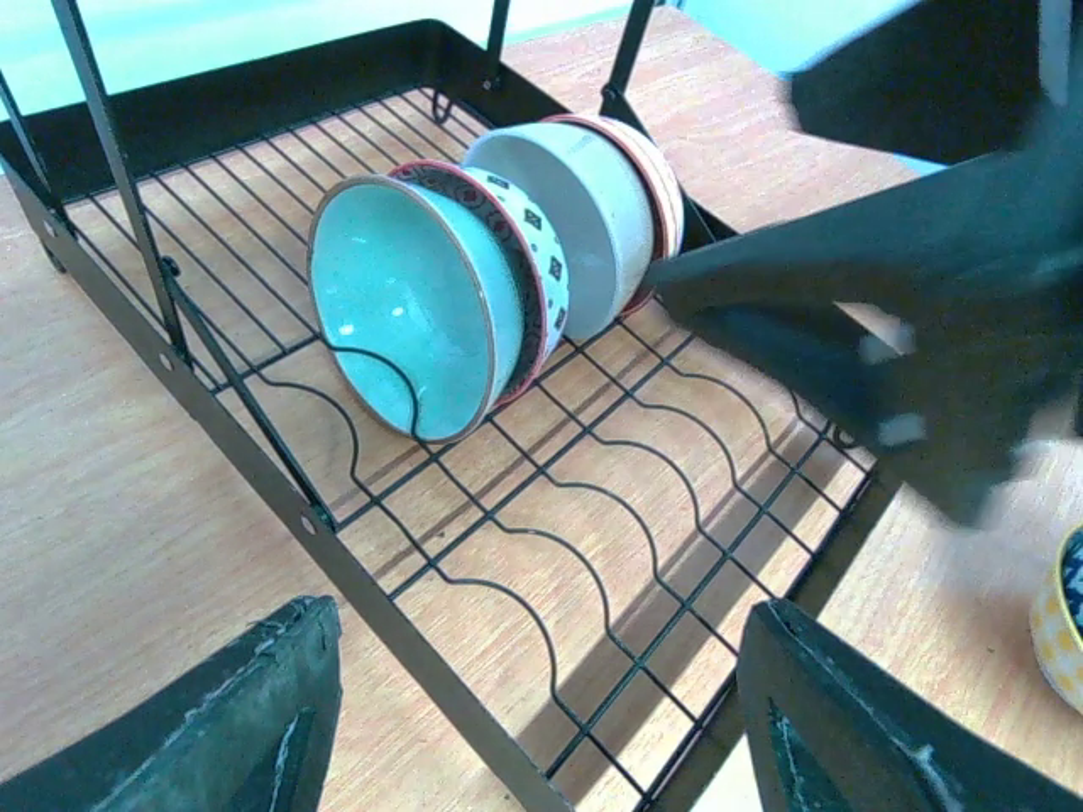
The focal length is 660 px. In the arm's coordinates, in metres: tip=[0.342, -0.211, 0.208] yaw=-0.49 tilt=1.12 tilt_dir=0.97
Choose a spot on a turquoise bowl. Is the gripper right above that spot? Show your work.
Turquoise bowl: at (412, 283)
Going straight down, the gripper lands at: (426, 800)
Error right in the image ~ -0.036 m
Error up in the image ~ 0.216 m
Image right, in the arm's axes = (cos(yaw), sin(yaw)) = (cos(-0.49), sin(-0.49)) = (0.882, -0.471)
Image up, in the arm's axes = (-sin(yaw), cos(yaw)) = (0.471, 0.882)
Move = error right * image right + error up * image up = -0.036 * (0.882, -0.471) + 0.216 * (0.471, 0.882) = (0.070, 0.207) m
Target = tip + move = (0.342, -0.211) + (0.070, 0.207) = (0.412, -0.004) m
Distance to move = sqrt(0.070**2 + 0.207**2) = 0.219 m
Lined up (within 0.02 m)? 0.219 >= 0.02, so no
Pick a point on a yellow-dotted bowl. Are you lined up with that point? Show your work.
Yellow-dotted bowl: at (1055, 630)
Going straight down, the gripper lands at: (426, 800)
Error right in the image ~ 0.282 m
Error up in the image ~ 0.075 m
Image right, in the arm's axes = (cos(yaw), sin(yaw)) = (cos(-0.49), sin(-0.49)) = (0.882, -0.471)
Image up, in the arm's axes = (-sin(yaw), cos(yaw)) = (0.471, 0.882)
Move = error right * image right + error up * image up = 0.282 * (0.882, -0.471) + 0.075 * (0.471, 0.882) = (0.284, -0.067) m
Target = tip + move = (0.342, -0.211) + (0.284, -0.067) = (0.626, -0.278) m
Distance to move = sqrt(0.284**2 + (-0.067)**2) = 0.292 m
Lined up (within 0.02 m)? 0.292 >= 0.02, so no
